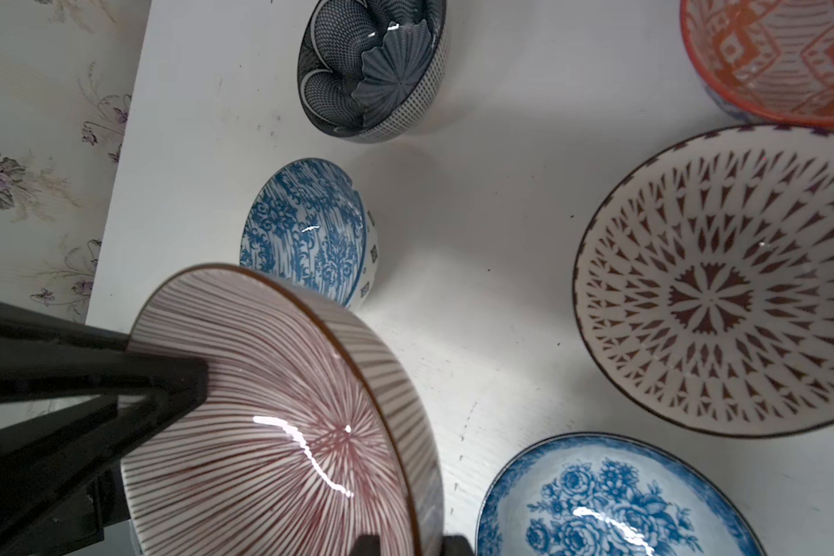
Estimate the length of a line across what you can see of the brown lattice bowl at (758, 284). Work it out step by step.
Actual size ~ 11.1 cm
Edges: (763, 125), (763, 437)
Apparent size = 437 - 125 = 312 px
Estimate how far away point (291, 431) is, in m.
0.148
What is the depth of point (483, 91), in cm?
26.2
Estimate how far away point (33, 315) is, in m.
0.099
